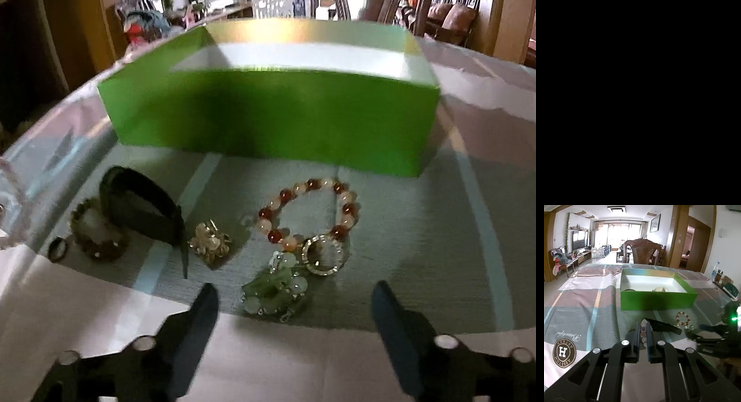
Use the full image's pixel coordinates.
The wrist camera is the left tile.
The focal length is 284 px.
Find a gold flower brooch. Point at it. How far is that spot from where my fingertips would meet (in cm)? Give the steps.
Where the fingertips would meet: pixel (298, 292), depth ≈ 12.9 cm
Gold flower brooch: pixel (209, 243), depth ≈ 14.6 cm
Ahead = object depth - fingertip depth = 14.6 - 12.9 = 1.7 cm
Right of the fingertips ≈ -4.7 cm
Down from the fingertips ≈ -2.1 cm
Distance = sqrt(ahead^2 + right^2 + down^2) = sqrt(1.7^2 + (-4.7)^2 + (-2.1)^2) = 5.4 cm
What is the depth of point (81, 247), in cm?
15.7
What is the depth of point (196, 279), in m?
0.146
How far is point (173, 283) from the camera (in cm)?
14.4
